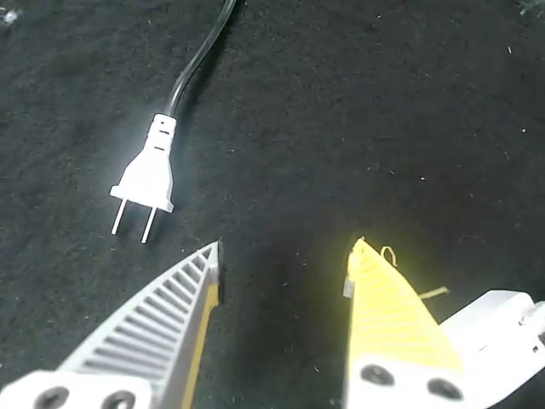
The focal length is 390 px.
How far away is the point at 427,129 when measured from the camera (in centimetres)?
18.7

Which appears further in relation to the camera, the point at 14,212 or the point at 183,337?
the point at 14,212

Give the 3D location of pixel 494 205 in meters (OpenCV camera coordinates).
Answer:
(0.108, 0.003, 0.181)

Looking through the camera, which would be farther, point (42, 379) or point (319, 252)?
point (319, 252)

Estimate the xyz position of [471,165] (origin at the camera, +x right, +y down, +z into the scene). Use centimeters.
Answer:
(9.9, -1.6, 18.5)

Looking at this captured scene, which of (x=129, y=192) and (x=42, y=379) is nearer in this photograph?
(x=42, y=379)

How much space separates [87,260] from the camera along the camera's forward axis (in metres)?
0.16

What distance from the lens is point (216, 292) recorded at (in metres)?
0.11

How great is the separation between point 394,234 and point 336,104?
6.6 cm

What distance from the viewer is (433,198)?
0.18 m

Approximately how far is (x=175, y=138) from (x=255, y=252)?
0.203 ft

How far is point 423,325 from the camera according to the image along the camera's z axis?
90 millimetres

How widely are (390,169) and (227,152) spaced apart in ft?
0.25

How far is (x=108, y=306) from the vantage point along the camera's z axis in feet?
0.51

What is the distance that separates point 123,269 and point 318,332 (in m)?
0.08

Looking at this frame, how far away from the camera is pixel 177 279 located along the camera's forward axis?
0.345 ft

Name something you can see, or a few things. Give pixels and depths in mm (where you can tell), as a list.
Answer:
- black cord (199, 59)
- loose two-prong plug (146, 175): 154 mm

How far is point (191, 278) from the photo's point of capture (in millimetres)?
108
